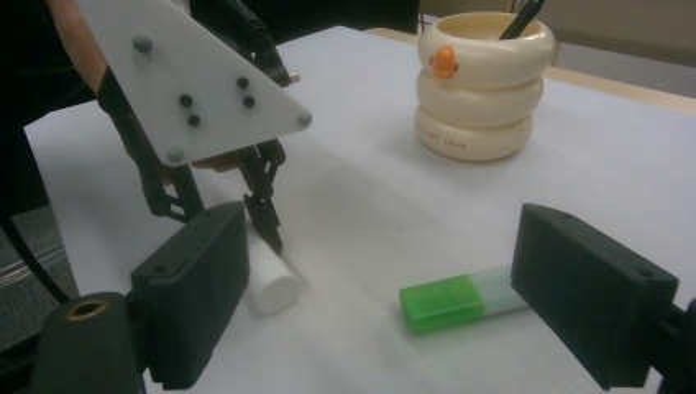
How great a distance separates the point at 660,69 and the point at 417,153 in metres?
2.312

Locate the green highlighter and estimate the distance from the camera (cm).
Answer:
[460, 299], 18.8 cm

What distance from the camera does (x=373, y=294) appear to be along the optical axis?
8.41 inches

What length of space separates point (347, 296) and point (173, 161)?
4.78 inches

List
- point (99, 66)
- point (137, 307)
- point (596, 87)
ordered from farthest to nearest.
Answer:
1. point (596, 87)
2. point (99, 66)
3. point (137, 307)

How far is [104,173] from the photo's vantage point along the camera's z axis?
0.330m

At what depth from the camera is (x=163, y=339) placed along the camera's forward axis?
66 millimetres

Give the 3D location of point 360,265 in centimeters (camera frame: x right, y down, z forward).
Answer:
(0.9, 4.3, 23.1)

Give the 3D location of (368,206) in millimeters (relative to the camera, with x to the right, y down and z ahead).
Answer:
(17, 6, 273)

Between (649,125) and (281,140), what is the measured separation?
1.153ft

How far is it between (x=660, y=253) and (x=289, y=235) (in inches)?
9.47

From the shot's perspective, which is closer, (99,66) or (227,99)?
(227,99)

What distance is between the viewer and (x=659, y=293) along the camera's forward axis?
0.212ft

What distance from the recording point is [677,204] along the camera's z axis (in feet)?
0.834

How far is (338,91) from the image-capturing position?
430 mm

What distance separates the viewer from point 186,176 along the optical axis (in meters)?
0.183

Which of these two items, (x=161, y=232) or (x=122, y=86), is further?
(x=161, y=232)

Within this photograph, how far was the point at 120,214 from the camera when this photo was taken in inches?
11.21
